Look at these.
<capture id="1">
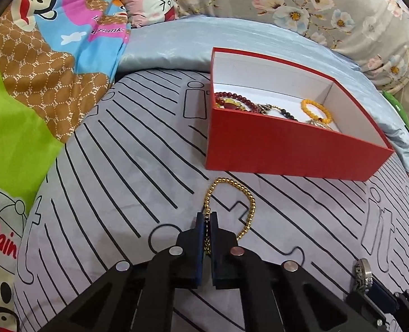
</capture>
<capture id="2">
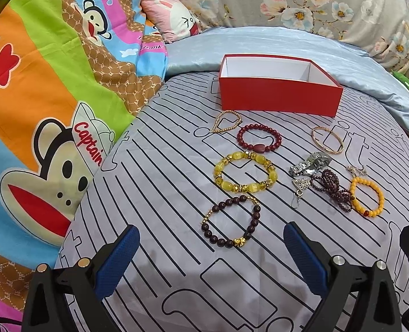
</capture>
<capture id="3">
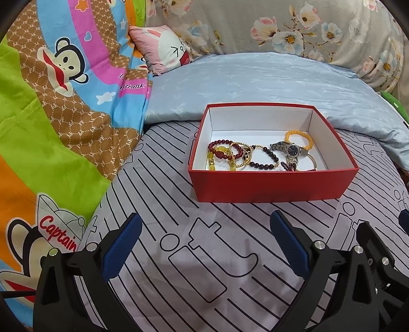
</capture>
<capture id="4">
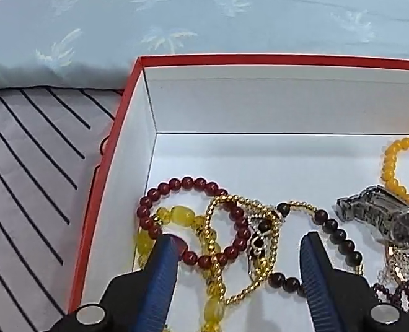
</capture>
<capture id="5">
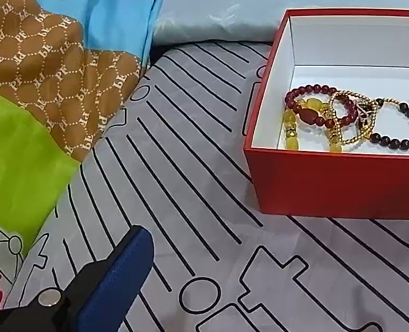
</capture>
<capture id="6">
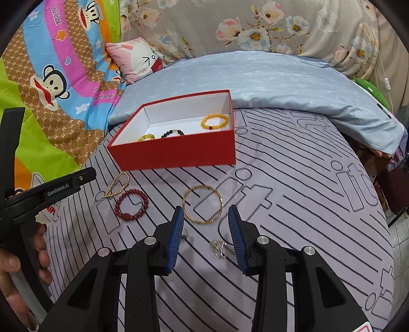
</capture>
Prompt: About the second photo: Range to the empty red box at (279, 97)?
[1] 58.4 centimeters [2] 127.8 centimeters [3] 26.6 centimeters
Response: [3] 26.6 centimeters

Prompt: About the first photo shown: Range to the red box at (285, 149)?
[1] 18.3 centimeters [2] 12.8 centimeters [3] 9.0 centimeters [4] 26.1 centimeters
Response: [2] 12.8 centimeters

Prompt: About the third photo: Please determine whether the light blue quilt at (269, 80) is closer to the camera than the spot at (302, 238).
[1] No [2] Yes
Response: [1] No

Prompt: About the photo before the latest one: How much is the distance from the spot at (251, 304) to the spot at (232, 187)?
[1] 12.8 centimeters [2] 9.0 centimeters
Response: [2] 9.0 centimeters

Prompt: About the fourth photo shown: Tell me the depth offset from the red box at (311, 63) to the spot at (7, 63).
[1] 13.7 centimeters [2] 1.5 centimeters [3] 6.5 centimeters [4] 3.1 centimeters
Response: [3] 6.5 centimeters

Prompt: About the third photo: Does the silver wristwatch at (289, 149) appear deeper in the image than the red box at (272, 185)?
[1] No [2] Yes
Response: [2] Yes

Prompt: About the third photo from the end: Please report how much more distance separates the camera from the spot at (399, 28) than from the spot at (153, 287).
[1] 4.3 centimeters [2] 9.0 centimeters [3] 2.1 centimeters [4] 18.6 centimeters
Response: [4] 18.6 centimeters

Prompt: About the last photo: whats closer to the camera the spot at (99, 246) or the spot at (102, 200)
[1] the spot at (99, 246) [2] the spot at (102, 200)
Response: [1] the spot at (99, 246)

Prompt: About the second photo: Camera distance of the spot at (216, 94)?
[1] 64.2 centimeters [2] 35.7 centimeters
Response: [2] 35.7 centimeters

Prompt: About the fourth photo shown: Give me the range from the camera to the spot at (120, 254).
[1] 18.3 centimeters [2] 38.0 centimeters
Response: [1] 18.3 centimeters

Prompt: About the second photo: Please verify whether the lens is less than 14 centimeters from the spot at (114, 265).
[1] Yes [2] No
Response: [1] Yes

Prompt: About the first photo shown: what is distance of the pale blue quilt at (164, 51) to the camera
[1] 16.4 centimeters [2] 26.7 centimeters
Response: [2] 26.7 centimeters

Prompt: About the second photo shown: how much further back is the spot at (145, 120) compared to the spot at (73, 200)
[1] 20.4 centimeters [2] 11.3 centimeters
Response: [2] 11.3 centimeters

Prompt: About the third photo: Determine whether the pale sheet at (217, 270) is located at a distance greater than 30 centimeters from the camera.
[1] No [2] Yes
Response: [1] No

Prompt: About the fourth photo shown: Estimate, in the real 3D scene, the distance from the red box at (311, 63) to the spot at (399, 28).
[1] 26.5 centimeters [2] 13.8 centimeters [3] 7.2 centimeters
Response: [2] 13.8 centimeters

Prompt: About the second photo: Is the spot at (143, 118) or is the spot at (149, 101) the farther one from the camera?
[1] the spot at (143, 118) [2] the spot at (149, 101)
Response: [2] the spot at (149, 101)

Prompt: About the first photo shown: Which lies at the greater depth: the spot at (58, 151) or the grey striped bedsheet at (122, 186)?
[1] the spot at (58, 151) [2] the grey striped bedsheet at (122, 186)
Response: [1] the spot at (58, 151)

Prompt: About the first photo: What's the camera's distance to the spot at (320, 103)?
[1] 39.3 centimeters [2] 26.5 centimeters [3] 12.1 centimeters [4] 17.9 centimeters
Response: [2] 26.5 centimeters

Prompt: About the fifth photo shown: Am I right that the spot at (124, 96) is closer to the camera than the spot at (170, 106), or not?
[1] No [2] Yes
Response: [1] No

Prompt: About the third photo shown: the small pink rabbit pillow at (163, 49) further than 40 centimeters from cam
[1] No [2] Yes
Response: [2] Yes

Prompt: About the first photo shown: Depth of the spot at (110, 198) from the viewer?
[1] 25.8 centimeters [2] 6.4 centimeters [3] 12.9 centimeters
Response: [3] 12.9 centimeters

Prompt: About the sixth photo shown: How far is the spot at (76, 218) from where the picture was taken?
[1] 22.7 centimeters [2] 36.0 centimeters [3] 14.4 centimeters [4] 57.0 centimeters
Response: [1] 22.7 centimeters

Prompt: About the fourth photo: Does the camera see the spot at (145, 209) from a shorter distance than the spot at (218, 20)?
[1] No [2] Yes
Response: [2] Yes

